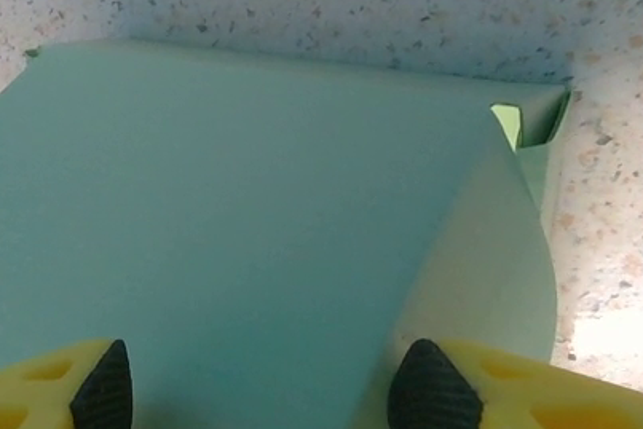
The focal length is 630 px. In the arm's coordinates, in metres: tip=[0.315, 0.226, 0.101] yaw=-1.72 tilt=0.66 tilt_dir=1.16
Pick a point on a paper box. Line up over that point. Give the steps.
Paper box: at (270, 220)
Going straight down, the gripper lands at: (273, 370)
Error right in the image ≈ -0.015 m
Error up in the image ≈ 0.013 m
Image right, in the arm's axes = (cos(yaw), sin(yaw)) = (cos(-1.72), sin(-1.72)) = (-0.149, -0.989)
Image up, in the arm's axes = (-sin(yaw), cos(yaw)) = (0.989, -0.149)
Move = error right · image right + error up · image up = -0.015 · (-0.149, -0.989) + 0.013 · (0.989, -0.149) = (0.015, 0.013) m
Goal = tip + move = (0.315, 0.226) + (0.015, 0.013) = (0.330, 0.239) m
Length of the move = √(0.015² + 0.013²) = 0.01985 m
Lined up before the move (within 0.02 m)? 0.01985 < 0.02, so yes
